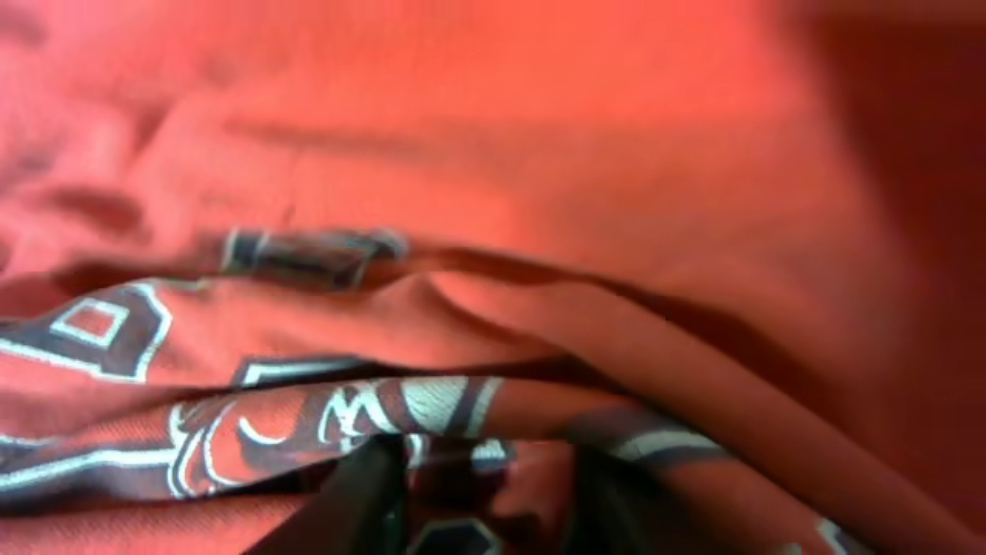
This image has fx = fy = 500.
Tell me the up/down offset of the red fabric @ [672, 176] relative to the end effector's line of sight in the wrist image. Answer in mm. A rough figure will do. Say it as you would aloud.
up forty-eight millimetres
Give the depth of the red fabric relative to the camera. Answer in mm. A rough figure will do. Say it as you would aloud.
ninety-nine millimetres
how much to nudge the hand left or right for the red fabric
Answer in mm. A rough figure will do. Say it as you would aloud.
right thirty-seven millimetres
